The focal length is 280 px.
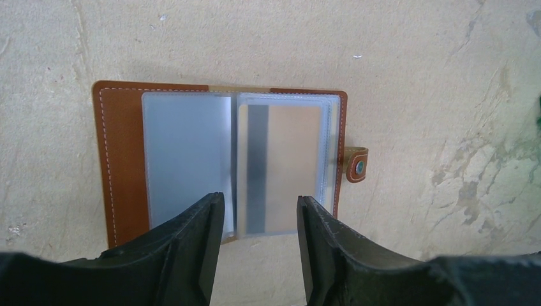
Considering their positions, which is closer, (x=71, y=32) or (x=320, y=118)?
(x=71, y=32)

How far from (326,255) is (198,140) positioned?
11.7 cm

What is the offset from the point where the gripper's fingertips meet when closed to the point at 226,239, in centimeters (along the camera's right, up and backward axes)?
(-2.6, -3.5, -4.4)

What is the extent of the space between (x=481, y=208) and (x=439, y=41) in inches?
6.99

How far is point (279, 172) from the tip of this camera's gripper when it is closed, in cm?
4.4

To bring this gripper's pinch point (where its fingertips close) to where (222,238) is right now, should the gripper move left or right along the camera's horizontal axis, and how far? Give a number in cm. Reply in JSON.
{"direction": "left", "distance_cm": 2.8}

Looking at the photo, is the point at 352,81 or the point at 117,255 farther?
the point at 352,81

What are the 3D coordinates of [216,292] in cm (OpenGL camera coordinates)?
(-4.3, -10.3, -20.5)

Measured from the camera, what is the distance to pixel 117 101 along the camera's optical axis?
15.6 cm

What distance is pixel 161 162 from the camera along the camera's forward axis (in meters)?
0.165

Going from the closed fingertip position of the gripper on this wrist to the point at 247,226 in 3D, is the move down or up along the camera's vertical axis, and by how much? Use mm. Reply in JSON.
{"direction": "down", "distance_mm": 25}

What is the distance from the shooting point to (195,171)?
17.1 centimetres

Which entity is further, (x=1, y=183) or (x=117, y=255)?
(x=1, y=183)

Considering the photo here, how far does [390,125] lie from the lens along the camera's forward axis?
22.2 centimetres

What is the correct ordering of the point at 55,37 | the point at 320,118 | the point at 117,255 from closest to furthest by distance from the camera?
the point at 117,255 → the point at 55,37 → the point at 320,118

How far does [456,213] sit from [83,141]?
31.8 cm

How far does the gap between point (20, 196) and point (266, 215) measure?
14.3cm

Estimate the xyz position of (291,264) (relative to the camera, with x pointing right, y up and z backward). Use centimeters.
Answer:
(1.4, -8.8, -22.0)

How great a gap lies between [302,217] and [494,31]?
0.822ft

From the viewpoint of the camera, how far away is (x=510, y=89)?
0.843 ft

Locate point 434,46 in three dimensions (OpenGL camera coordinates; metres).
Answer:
(0.129, 0.087, -0.221)

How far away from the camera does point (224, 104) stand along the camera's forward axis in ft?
0.553

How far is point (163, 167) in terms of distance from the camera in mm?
166

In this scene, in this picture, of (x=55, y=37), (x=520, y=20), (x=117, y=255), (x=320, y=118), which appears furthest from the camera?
(x=520, y=20)

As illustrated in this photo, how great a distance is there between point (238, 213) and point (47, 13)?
5.98 inches

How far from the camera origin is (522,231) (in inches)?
12.17

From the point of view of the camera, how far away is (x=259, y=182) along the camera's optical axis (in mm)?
185
